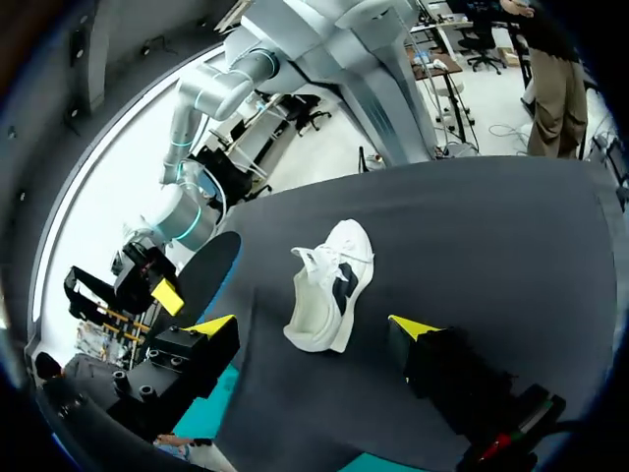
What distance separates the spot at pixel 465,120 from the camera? About 125.1 centimetres.
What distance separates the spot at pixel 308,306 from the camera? About 37.0 centimetres.
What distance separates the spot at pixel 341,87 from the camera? About 59.7 centimetres.
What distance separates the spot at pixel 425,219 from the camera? About 39.0 centimetres.
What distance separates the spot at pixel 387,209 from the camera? About 46.4 centimetres.
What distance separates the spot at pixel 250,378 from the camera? About 44.5 centimetres.
